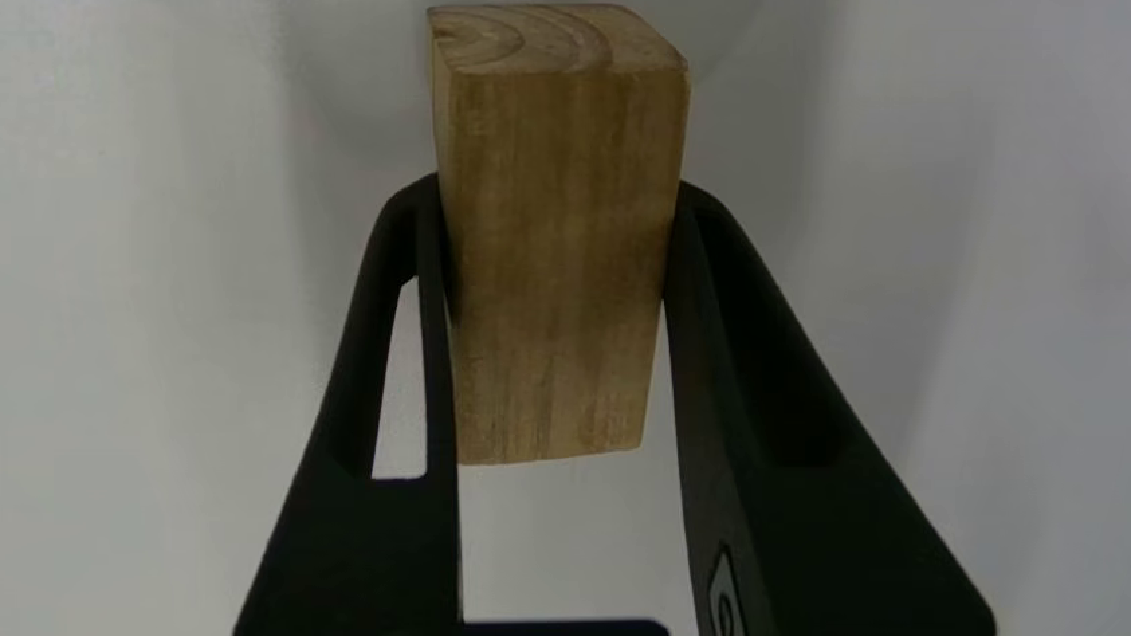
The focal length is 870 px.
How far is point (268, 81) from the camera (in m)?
0.131
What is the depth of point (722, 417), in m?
0.082
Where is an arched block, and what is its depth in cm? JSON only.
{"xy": [557, 232], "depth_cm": 10.4}
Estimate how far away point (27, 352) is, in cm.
15.3
